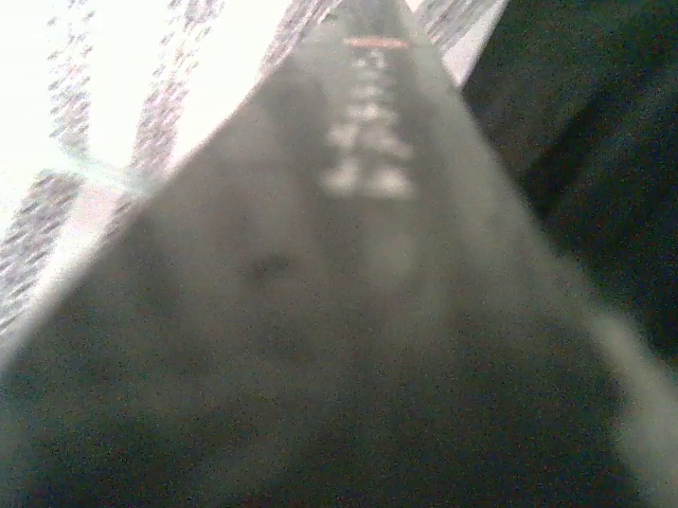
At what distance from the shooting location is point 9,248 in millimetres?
681

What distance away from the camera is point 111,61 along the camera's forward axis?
59.9 centimetres

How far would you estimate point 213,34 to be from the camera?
547 mm

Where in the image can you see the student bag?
[593,159]

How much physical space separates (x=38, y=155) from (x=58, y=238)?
0.542 ft

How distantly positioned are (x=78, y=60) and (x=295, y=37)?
0.327 meters

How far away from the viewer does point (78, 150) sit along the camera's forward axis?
77.7 cm

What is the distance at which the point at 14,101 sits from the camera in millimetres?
677

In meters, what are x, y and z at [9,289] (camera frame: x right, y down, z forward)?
(-0.530, 0.050, 0.661)

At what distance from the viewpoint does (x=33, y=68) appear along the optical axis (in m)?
0.618

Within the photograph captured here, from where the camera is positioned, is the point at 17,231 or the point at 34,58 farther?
the point at 17,231

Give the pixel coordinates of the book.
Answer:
(339, 319)

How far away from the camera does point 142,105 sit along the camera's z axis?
666 mm

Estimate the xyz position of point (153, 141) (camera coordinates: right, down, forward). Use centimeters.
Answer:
(-33.2, -20.9, 73.8)

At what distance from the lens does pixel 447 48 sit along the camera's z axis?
534mm

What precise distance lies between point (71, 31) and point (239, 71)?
22.7cm

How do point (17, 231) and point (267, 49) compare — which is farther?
point (17, 231)

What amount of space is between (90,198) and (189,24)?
1.341 feet
